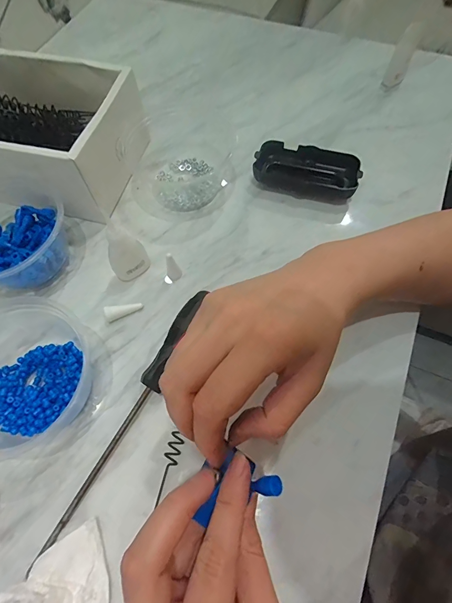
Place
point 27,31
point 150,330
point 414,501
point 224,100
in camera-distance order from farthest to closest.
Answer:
1. point 27,31
2. point 224,100
3. point 414,501
4. point 150,330

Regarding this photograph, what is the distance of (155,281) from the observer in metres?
0.341

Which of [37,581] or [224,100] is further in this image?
[224,100]

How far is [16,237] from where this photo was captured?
1.101 ft

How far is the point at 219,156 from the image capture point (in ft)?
1.313

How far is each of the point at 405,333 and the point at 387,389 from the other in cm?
5.4

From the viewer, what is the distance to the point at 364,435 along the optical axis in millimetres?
273

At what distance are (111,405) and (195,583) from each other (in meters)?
0.163

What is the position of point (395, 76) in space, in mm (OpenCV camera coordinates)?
(216, -286, 436)

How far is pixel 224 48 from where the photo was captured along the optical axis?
1.639ft

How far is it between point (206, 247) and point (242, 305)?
186mm

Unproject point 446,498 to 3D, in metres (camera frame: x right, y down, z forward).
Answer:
(0.224, 0.200, 0.347)

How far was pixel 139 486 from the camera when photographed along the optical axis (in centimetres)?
26.3

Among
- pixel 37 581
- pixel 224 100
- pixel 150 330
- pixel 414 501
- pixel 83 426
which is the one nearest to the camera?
pixel 37 581

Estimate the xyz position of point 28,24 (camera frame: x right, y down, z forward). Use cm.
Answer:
(-28.5, -40.0, 49.4)

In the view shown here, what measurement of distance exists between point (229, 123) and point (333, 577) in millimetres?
456

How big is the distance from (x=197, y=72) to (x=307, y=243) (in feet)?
1.044

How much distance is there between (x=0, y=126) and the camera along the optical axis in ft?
1.174

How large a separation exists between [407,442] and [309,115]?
1.406ft

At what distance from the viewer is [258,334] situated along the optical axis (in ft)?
0.551

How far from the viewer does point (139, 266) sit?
1.092 ft

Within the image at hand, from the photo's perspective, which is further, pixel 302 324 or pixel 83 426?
pixel 83 426
